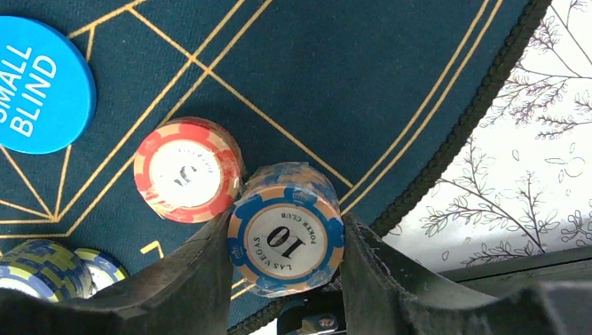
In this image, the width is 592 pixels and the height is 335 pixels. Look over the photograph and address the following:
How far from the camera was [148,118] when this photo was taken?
14.9 cm

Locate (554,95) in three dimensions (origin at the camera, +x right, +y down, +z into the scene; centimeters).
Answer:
(10.4, -2.9, 15.6)

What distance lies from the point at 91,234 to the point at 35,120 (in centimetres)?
5.3

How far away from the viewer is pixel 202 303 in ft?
0.27

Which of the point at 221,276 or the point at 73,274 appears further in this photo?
the point at 73,274

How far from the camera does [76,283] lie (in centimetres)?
15.9

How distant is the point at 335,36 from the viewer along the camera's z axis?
0.14 metres

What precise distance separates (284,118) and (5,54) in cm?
10.3

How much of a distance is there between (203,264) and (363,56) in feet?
0.31

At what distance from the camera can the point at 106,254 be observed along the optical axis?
0.17 meters

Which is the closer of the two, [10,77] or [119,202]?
[10,77]

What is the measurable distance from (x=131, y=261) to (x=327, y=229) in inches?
3.78

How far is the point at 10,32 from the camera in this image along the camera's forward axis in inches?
5.21

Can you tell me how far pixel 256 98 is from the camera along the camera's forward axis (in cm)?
14.8

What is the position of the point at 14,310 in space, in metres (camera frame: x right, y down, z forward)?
(-0.025, 0.013, 0.033)

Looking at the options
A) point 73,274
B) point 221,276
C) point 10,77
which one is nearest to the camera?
point 221,276

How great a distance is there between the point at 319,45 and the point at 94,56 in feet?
0.27

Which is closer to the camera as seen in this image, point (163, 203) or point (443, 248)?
point (163, 203)

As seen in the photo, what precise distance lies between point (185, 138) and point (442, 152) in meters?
0.10

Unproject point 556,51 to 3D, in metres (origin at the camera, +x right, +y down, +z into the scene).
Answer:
(0.101, -0.045, 0.150)

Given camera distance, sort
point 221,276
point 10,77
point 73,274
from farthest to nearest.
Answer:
point 73,274 → point 10,77 → point 221,276

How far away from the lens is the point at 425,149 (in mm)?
156

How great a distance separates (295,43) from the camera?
14.2 cm
